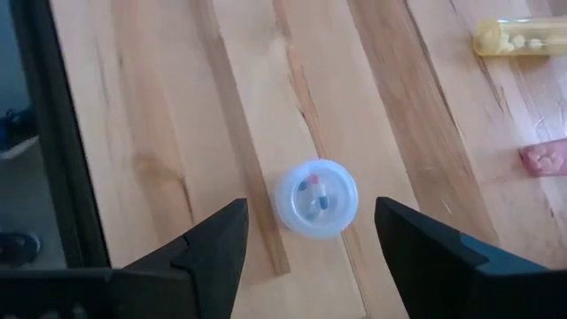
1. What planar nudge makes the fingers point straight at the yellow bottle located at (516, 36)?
Right: 14.7 centimeters, then up: 6.6 centimeters
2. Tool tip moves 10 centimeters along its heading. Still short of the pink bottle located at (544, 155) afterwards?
No
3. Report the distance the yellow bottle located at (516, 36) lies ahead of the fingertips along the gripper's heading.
Approximately 11.9 centimeters
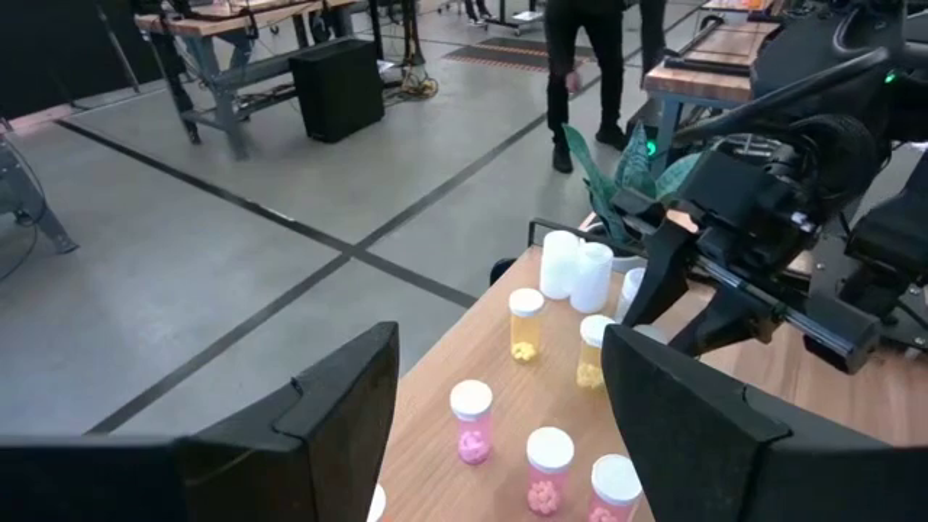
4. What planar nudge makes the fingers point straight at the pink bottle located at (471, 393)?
Left: 0.8 centimeters, then down: 12.4 centimeters
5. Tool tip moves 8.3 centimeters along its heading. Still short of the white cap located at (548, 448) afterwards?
Yes
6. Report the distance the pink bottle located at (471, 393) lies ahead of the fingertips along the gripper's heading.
Approximately 15.7 centimeters
